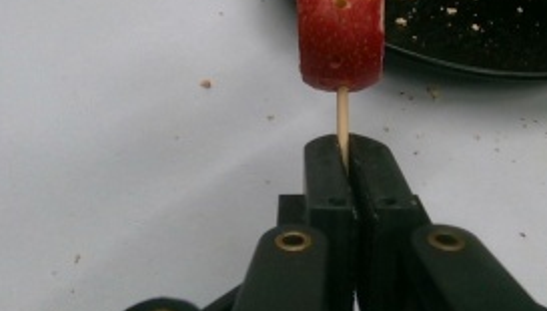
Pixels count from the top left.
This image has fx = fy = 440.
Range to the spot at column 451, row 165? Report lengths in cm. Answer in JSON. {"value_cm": 16}
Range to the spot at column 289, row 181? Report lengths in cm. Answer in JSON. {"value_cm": 16}
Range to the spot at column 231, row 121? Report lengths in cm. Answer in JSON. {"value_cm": 17}
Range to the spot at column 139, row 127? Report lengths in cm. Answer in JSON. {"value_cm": 17}
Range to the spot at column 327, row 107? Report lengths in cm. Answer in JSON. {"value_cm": 18}
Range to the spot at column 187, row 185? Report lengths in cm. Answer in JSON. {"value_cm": 16}
